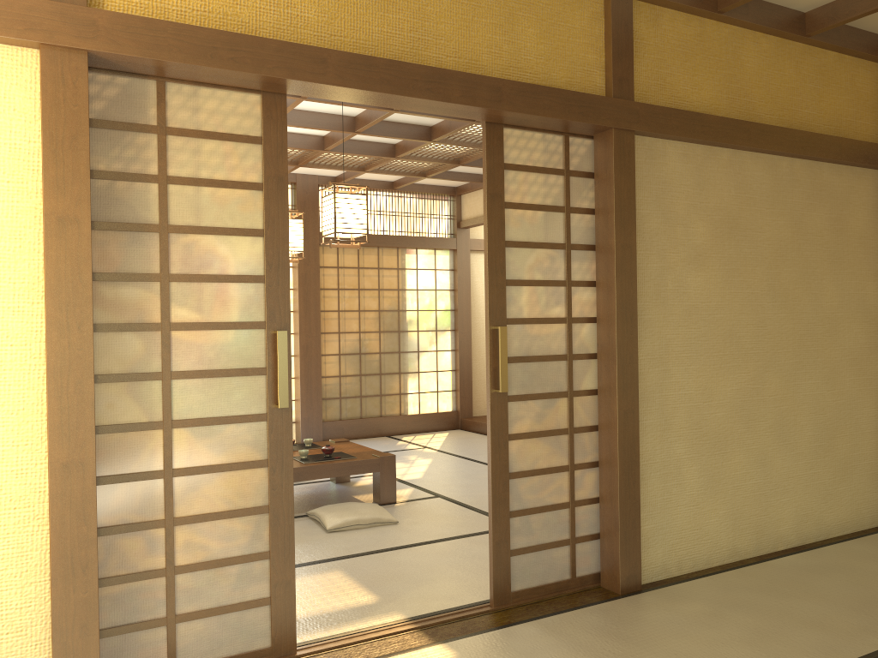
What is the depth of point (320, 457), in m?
5.530
